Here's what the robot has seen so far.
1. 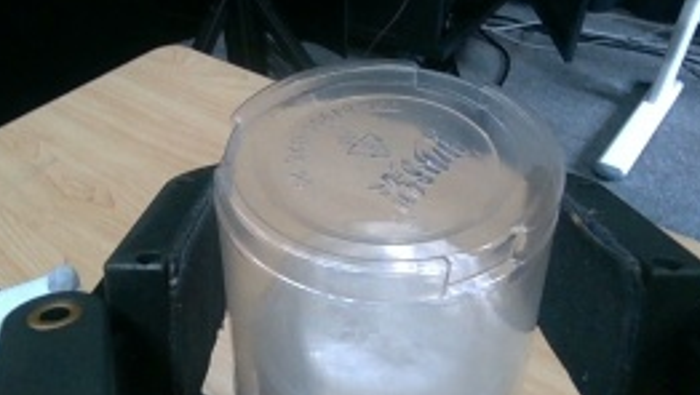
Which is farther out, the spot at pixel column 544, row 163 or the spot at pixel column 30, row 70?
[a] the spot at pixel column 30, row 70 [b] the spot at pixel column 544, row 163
a
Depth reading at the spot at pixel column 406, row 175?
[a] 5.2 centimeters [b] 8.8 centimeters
b
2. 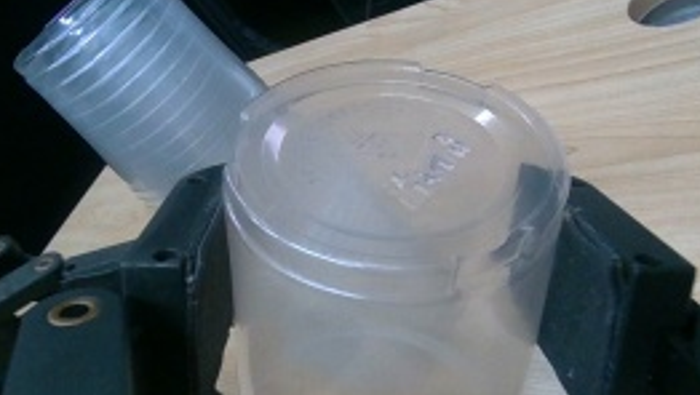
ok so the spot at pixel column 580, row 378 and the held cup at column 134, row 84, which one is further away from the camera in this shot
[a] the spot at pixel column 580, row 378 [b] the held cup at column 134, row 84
b
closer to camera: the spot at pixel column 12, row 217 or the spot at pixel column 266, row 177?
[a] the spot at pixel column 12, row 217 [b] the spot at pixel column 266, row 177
b
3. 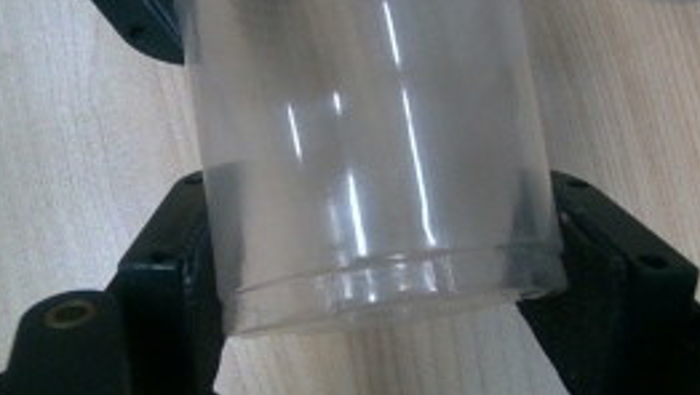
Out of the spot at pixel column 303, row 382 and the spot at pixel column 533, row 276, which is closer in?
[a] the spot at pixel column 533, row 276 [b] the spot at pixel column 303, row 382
a
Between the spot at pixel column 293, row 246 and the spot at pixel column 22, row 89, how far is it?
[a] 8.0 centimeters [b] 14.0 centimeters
b
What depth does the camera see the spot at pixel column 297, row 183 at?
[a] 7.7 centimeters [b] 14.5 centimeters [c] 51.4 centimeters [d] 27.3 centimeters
a
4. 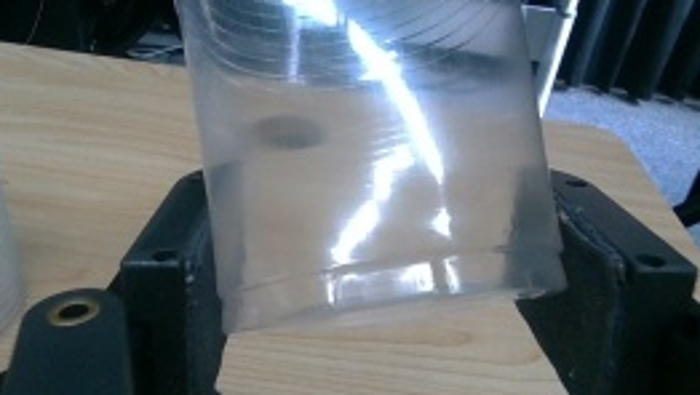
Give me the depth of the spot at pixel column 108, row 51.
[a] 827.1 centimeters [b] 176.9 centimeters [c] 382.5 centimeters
b
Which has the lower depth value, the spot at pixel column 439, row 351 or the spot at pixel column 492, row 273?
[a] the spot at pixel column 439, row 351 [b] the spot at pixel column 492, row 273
b
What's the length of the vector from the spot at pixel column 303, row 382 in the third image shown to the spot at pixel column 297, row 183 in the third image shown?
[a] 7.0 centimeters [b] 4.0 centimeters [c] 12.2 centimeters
c
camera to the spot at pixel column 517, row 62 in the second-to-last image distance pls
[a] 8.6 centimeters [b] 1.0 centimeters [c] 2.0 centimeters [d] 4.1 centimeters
a
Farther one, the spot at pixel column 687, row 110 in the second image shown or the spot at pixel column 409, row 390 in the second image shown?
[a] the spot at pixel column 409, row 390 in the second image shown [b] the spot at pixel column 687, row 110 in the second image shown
b
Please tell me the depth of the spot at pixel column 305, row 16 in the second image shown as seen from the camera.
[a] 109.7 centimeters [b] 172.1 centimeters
b
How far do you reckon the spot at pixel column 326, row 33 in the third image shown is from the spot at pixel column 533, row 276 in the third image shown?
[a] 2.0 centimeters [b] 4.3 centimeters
b
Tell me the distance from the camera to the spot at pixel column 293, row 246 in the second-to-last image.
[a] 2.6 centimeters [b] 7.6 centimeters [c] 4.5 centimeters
b
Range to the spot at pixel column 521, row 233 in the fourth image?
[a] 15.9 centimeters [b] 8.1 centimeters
b
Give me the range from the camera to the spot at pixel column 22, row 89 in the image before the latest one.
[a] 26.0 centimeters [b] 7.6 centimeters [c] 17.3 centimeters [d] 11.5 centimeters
c
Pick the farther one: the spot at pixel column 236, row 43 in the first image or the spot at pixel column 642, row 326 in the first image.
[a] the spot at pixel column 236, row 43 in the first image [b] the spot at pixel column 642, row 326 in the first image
a
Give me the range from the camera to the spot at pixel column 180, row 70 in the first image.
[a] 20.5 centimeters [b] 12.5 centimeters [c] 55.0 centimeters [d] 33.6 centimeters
c
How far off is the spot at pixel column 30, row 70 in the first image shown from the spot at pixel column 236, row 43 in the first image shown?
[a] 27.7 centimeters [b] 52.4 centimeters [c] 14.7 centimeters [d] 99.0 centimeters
b
